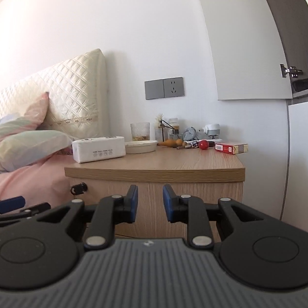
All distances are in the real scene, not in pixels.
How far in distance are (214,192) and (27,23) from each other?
5.482 ft

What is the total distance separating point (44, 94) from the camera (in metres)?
0.747

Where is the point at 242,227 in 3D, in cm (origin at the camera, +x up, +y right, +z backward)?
(-3.0, 3.5, -6.3)

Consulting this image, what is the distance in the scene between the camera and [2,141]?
0.427 m

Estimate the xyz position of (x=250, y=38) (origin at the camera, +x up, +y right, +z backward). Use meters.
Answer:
(0.481, 0.410, -0.572)

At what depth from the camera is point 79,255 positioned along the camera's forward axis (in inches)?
1.93

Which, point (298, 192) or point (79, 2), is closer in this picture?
point (298, 192)

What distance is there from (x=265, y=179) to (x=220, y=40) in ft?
2.047

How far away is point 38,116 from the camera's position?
0.693 meters

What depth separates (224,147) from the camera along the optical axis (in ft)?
1.414

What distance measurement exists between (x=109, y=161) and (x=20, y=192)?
0.802 feet

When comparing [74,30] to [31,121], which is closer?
[31,121]

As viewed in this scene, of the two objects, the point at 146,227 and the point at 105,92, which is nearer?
the point at 146,227

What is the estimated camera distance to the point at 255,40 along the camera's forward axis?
0.568 meters

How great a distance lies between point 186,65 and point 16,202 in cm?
74.7

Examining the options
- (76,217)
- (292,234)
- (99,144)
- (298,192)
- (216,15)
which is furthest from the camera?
(216,15)

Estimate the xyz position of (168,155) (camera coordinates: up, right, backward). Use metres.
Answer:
(-0.005, 0.038, -0.472)

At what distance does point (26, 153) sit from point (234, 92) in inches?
30.47

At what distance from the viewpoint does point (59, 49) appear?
2.768 ft

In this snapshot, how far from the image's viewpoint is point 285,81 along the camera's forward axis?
56.3cm

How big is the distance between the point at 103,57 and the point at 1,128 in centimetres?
55.9

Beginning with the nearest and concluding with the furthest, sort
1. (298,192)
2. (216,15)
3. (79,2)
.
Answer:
(298,192) → (216,15) → (79,2)

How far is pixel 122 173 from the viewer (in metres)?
0.350
